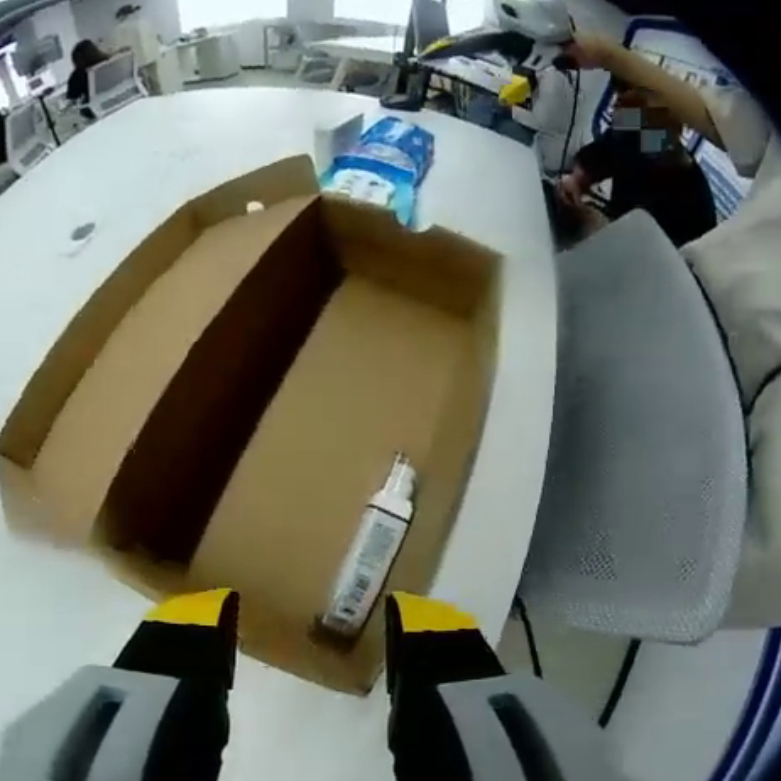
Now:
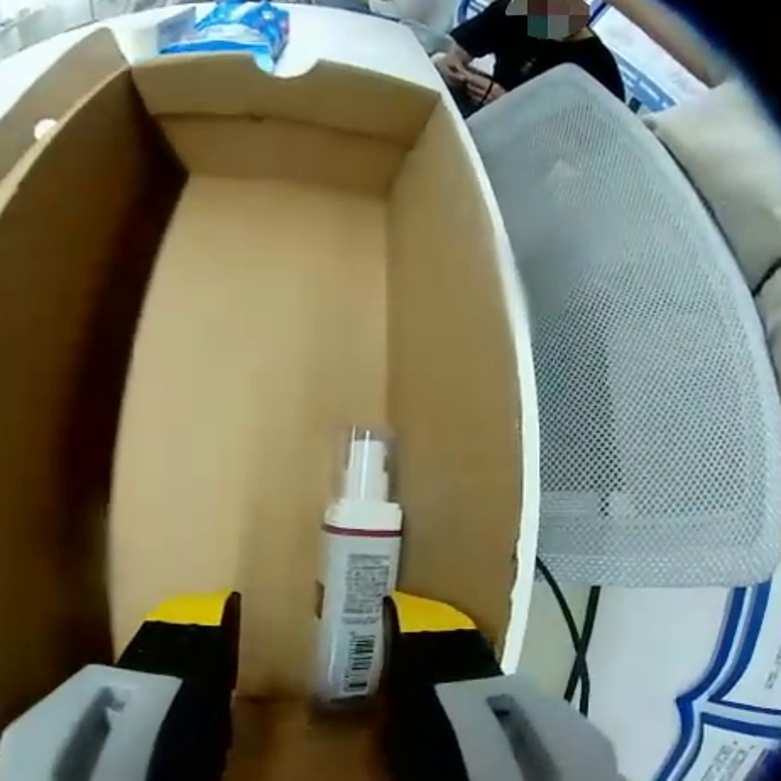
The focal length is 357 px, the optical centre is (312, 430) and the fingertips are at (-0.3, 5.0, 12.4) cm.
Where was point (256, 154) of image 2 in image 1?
[391, 272]
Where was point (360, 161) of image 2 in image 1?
[454, 292]
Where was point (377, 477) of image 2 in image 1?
[406, 485]
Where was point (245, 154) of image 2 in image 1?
[385, 271]
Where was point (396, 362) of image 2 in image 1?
[441, 425]
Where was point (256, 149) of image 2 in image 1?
[391, 269]
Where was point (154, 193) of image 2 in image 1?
[320, 281]
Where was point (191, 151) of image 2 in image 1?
[350, 258]
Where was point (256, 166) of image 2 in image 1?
[390, 280]
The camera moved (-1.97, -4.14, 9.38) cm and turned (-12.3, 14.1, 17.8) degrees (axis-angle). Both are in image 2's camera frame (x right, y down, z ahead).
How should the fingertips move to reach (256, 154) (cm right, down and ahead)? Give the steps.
Match in image 1: (391, 272)
Lens distortion: too large to triangulate
Depth ≈ 15.4 cm
Right of the camera ≈ -3.2 cm
Down from the camera ≈ -15.5 cm
Offset = (right, down, depth) - fingertips = (-3.2, -15.5, 15.4) - (-0.3, 5.0, 12.4) = (-2.9, -20.5, 3.0) cm
Between the fingers? no
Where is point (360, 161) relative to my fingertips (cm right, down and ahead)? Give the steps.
Match in image 1: (454, 292)
Lens distortion: too large to triangulate
Depth ≈ 15.7 cm
Right of the camera ≈ 2.7 cm
Down from the camera ≈ -15.1 cm
Offset = (right, down, depth) - fingertips = (2.7, -15.1, 15.7) - (-0.3, 5.0, 12.4) = (3.0, -20.1, 3.3) cm
Between the fingers? no
